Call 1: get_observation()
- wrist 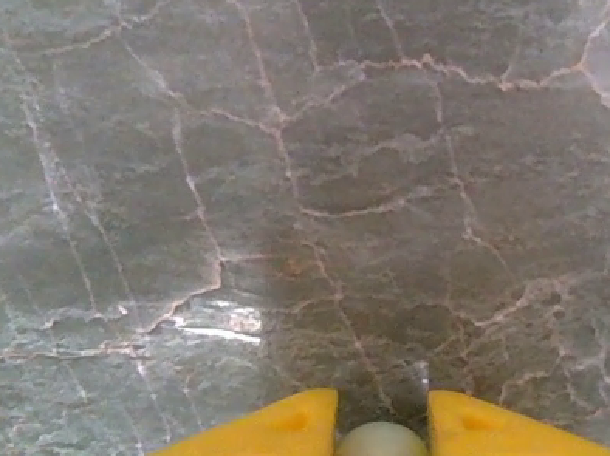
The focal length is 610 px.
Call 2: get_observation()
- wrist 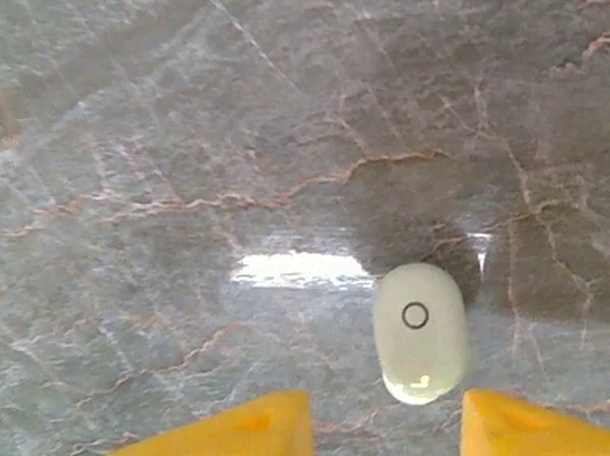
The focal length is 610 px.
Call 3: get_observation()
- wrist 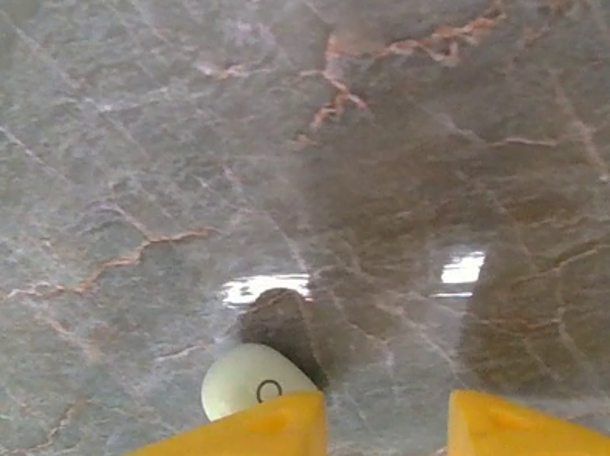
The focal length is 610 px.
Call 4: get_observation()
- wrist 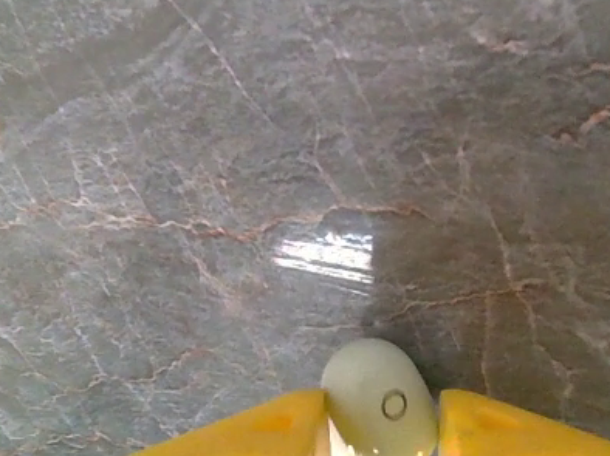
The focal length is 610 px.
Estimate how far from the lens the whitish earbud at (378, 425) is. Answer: 3.6 inches.
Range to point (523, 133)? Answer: 2.8 inches.
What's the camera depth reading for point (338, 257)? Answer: 3.7 inches.
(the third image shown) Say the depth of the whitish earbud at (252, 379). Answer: 4.0 inches.
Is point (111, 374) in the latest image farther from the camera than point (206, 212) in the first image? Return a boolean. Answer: True
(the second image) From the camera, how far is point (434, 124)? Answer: 3.6 inches.
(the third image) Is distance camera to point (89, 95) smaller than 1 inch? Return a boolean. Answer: False
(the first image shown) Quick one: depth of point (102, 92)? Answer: 3.4 inches.
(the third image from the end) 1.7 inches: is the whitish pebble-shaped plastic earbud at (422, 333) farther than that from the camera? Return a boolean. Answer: True
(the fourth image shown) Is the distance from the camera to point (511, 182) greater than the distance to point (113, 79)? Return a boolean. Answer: False
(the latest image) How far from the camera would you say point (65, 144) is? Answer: 4.4 inches.
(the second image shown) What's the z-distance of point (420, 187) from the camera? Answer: 3.8 inches.
